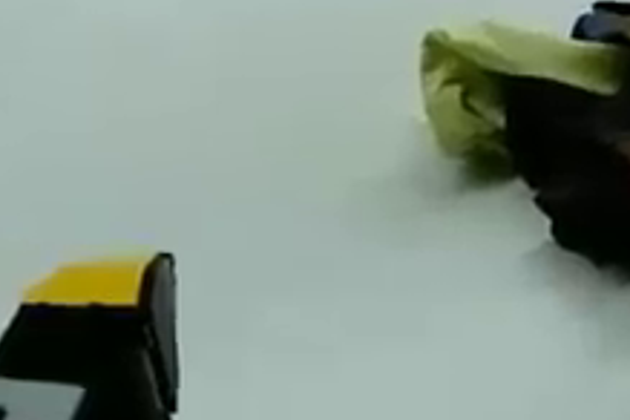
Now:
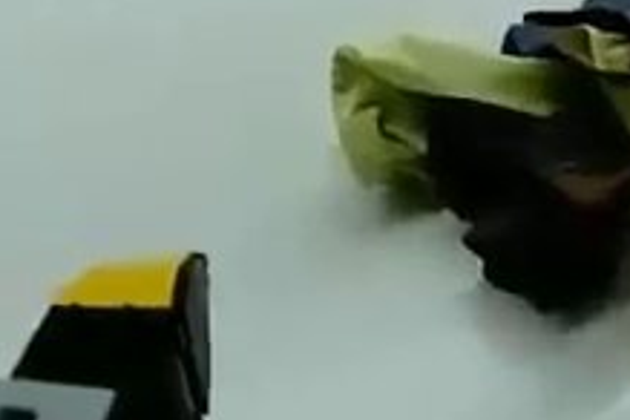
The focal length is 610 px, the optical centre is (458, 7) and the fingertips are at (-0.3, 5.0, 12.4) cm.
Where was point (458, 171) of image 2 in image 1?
[531, 144]
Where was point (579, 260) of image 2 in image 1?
out of view
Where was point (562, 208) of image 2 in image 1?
[622, 174]
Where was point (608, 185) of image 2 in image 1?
out of view
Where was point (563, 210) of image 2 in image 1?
[623, 176]
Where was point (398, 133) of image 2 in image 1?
[479, 108]
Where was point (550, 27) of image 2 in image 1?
[617, 15]
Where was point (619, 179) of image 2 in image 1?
out of view
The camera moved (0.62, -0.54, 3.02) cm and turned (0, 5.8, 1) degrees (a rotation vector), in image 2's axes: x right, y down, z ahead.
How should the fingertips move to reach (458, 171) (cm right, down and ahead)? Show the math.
In image 1: (531, 144)
Lens distortion: small
Corrected for the turn = (531, 144) rotated by (0, -5.8, -1) degrees = (471, 142)
Shift in y = 142 - 171 = -29 px
Pixels from centre = 142 - 7 = 135 px
Depth = (focal length * move down - pixels from centre * move ahead) / shift = (610 * (-0.54) - 135 * 3.02) / (-29) = (-329.4 - 407.7) / (-29) = -737.1 / (-29) = 25.4 cm
Right of the camera ~ 0.0 cm
Down from the camera ~ 7.0 cm
Offset = (right, down, depth) - fingertips = (0.0, 7.0, 25.4) - (-0.3, 5.0, 12.4) = (0.3, 2.0, 13.0) cm
Between the fingers? no
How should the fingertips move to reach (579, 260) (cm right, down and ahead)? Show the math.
In image 1: out of view, so can't triangulate
Depth ~ 21.8 cm
Right of the camera ~ 4.7 cm
Down from the camera ~ 9.8 cm
Offset = (right, down, depth) - fingertips = (4.7, 9.8, 21.8) - (-0.3, 5.0, 12.4) = (5.0, 4.8, 9.4) cm
Between the fingers? no
